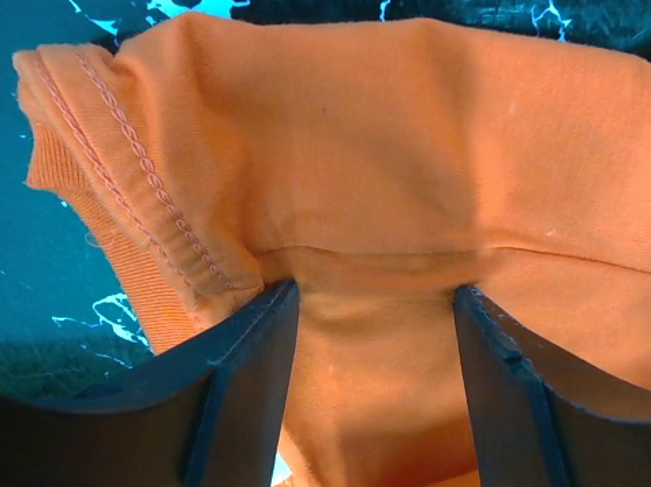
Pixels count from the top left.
The approach-axis offset between the TCP and the orange t-shirt located at 381,164 is 1.3 cm.
